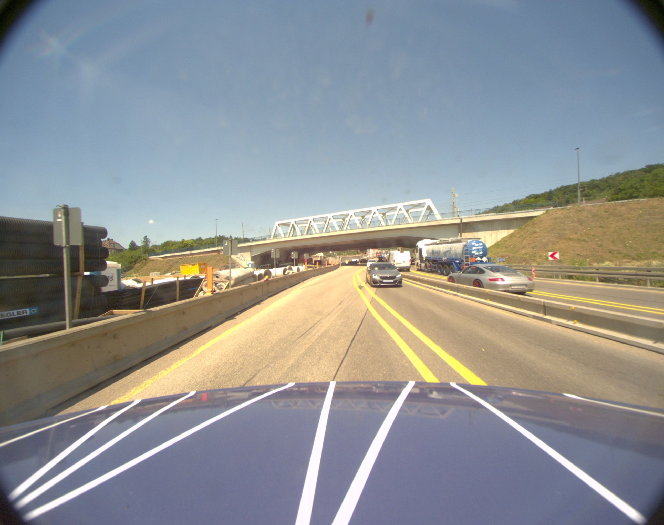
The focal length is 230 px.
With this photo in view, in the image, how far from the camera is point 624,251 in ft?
72.1

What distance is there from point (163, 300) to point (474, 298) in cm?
1138

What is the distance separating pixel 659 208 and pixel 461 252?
2852 centimetres

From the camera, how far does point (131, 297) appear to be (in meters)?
7.47

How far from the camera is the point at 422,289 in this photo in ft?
42.5

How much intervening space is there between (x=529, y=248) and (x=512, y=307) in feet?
88.2

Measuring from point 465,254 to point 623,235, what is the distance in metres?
20.7

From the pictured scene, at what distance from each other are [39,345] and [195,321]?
3.08 m

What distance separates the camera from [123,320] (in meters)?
6.20

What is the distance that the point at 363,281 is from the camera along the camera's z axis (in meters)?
18.2

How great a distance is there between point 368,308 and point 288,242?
168 feet

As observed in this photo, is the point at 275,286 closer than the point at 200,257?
Yes

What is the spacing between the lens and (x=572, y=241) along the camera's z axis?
24884 millimetres

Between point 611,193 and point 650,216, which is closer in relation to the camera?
point 650,216

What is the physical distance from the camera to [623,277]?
11.0 m

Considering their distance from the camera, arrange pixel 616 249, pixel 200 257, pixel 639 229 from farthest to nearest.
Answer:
pixel 200 257
pixel 639 229
pixel 616 249

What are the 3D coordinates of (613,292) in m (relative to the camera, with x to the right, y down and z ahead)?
(12.23, 1.20, 10.18)

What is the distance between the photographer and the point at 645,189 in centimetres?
6068

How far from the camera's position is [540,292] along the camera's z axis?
7859 mm

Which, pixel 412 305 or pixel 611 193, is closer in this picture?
pixel 412 305

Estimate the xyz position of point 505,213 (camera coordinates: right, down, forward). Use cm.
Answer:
(2827, -853, 3826)

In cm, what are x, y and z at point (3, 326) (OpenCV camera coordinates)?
(-698, 131, 494)

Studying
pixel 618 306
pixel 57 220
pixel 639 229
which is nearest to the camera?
pixel 57 220
